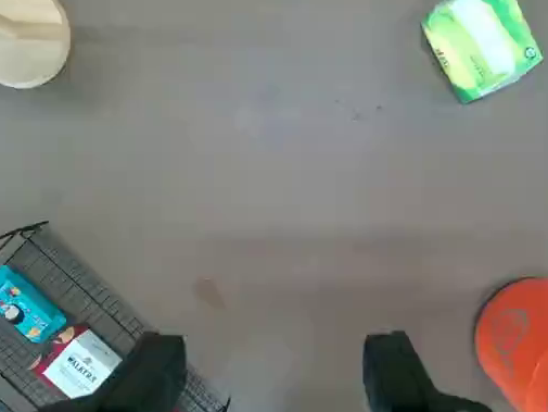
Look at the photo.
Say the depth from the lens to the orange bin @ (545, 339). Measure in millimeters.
461 mm
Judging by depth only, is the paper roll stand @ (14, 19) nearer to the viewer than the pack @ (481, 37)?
nope
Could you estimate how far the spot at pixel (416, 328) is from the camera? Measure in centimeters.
62.5 cm
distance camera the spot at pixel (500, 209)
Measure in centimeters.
59.2 cm
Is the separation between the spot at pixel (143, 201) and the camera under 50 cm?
nope
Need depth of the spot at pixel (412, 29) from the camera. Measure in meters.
0.575 m
